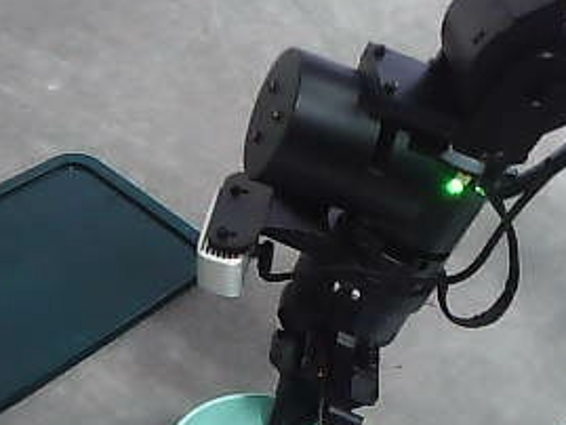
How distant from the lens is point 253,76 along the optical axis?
2.998 ft

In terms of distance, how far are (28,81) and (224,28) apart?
22.1 centimetres

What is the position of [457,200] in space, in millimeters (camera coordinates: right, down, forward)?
(78, -5, 436)

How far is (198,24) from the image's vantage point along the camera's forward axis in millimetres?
968

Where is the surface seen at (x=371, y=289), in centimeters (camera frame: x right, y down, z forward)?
(4.3, 3.8, 47.0)

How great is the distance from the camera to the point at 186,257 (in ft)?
2.277

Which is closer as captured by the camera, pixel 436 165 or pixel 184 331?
pixel 436 165

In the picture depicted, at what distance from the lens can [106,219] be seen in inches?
27.88

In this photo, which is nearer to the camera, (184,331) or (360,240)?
(360,240)

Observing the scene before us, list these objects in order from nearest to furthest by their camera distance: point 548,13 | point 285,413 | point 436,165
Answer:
point 548,13 → point 436,165 → point 285,413

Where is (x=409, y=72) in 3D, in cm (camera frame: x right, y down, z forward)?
(5.4, -6.0, 42.7)

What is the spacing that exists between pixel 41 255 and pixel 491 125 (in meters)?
0.366

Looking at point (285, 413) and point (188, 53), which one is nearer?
point (285, 413)

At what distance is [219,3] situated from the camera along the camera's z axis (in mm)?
1007

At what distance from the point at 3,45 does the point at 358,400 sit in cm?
53.3

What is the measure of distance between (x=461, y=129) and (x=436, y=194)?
3.3 centimetres

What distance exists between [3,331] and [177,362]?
114mm

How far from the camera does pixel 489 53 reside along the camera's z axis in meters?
0.389

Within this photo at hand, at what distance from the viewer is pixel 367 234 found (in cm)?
45.6

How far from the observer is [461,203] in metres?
0.438

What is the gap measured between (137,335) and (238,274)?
0.605 ft

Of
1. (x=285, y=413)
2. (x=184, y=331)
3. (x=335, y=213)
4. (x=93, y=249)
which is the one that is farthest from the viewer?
(x=93, y=249)

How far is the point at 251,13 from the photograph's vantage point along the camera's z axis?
3.294ft
